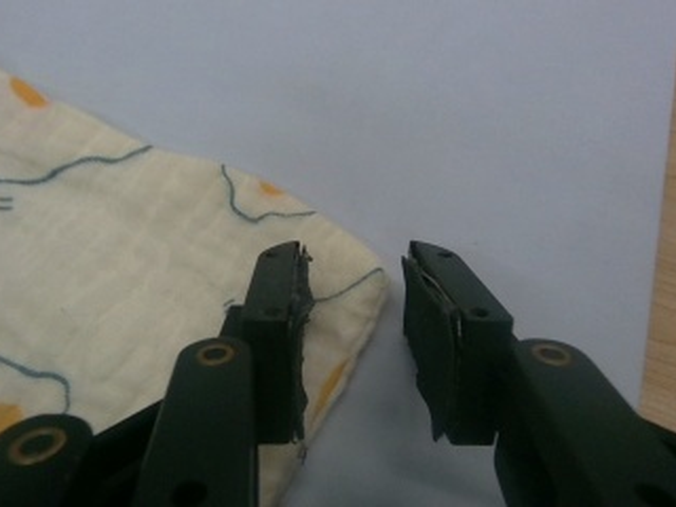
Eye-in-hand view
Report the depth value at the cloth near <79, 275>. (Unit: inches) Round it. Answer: 5
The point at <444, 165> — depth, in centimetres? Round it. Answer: 14
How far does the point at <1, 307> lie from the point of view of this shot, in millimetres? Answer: 112
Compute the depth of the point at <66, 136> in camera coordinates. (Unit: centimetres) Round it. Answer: 14
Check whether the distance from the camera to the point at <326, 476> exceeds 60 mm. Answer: yes
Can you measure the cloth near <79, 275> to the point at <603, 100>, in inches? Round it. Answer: 6
